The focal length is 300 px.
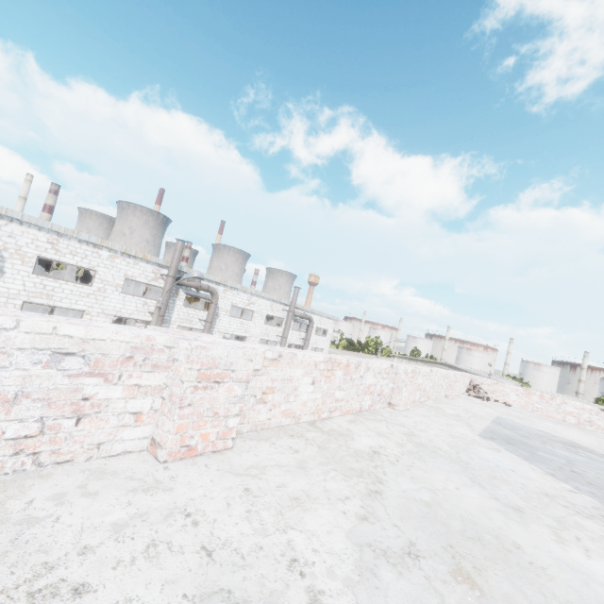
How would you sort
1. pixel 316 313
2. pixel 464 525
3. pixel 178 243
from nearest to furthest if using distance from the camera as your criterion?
pixel 464 525, pixel 178 243, pixel 316 313

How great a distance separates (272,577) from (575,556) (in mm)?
2263

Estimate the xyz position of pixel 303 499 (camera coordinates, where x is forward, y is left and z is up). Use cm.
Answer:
(198, -1, -130)

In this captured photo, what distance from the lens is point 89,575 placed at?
3.75ft

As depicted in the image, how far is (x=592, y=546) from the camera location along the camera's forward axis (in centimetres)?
231

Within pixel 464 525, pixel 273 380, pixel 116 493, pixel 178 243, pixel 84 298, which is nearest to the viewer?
pixel 116 493

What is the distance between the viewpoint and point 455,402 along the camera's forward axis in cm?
866

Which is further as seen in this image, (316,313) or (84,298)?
(316,313)

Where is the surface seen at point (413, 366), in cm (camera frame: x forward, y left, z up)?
(668, -247, -143)

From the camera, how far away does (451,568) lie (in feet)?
5.50

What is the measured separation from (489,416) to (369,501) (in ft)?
23.1

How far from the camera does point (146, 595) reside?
1.12 m

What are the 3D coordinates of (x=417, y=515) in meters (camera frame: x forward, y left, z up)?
(2.13, -0.82, -1.51)

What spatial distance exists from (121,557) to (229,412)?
1.15 meters

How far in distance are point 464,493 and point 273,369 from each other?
205 centimetres

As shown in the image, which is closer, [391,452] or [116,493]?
[116,493]

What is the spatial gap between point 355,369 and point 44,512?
140 inches

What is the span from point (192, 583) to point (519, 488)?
135 inches

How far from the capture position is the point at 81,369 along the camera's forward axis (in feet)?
5.66

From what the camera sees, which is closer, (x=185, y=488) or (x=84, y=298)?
(x=185, y=488)

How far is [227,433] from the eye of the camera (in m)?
2.38

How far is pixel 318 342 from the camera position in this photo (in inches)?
1503

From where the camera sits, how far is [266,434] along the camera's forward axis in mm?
2914
